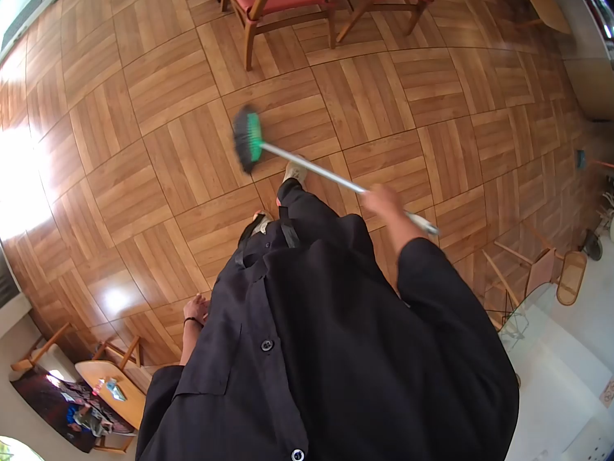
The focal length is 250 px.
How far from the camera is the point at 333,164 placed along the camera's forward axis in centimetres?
135.3

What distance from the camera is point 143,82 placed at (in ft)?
3.334

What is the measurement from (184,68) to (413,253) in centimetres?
139.4

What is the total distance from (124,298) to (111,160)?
966mm

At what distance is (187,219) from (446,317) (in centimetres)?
137.0

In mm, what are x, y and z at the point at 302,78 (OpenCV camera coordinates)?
(-12, -812, 1185)

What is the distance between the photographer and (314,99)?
123.5 cm

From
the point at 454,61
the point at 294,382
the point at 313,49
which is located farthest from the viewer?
the point at 454,61

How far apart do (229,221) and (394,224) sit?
41.14 inches

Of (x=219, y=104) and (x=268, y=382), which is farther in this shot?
(x=219, y=104)

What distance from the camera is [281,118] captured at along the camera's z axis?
1218 mm

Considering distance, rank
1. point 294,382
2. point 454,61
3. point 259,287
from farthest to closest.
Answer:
1. point 454,61
2. point 259,287
3. point 294,382

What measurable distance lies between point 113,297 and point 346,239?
180.0cm

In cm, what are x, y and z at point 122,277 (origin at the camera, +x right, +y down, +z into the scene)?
(-125.7, 32.7, 138.0)

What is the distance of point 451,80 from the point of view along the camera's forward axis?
1306 mm

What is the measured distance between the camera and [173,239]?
1.352 m

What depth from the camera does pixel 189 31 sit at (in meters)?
0.990

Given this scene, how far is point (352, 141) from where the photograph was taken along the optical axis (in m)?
1.331

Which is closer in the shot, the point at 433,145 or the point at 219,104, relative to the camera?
the point at 219,104

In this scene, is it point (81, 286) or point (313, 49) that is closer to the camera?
point (313, 49)

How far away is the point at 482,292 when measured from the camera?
1.846m

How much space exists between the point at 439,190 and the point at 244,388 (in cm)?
168.7

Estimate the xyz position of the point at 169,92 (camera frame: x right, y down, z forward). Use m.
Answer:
(-0.723, -0.742, 1.061)
